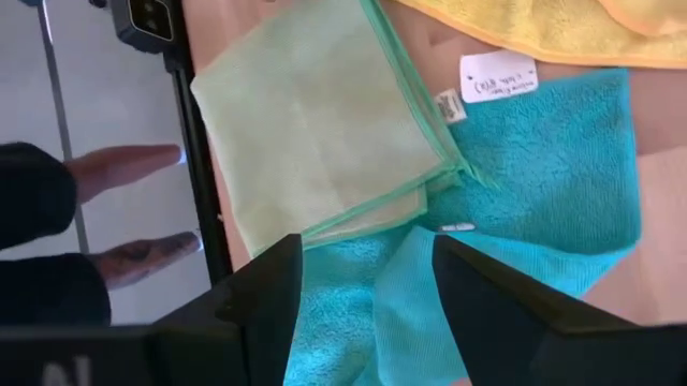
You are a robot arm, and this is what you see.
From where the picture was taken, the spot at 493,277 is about 7.7cm away.
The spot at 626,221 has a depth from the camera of 21.7cm.
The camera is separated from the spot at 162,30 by 34.9cm.
